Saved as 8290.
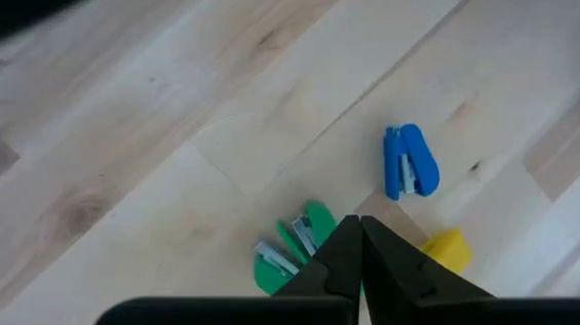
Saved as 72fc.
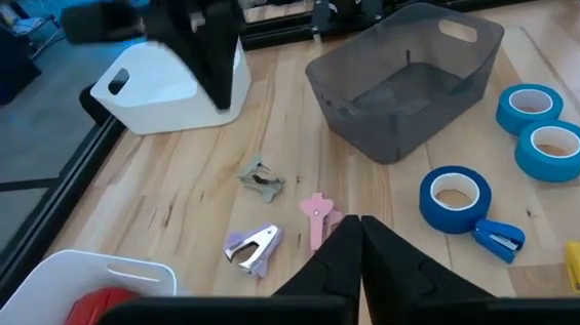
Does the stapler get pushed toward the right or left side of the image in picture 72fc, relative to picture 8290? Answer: Right
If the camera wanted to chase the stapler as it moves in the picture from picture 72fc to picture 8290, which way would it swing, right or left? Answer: Left
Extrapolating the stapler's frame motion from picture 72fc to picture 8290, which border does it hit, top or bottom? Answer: Top
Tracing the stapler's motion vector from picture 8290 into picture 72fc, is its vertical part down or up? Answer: Down
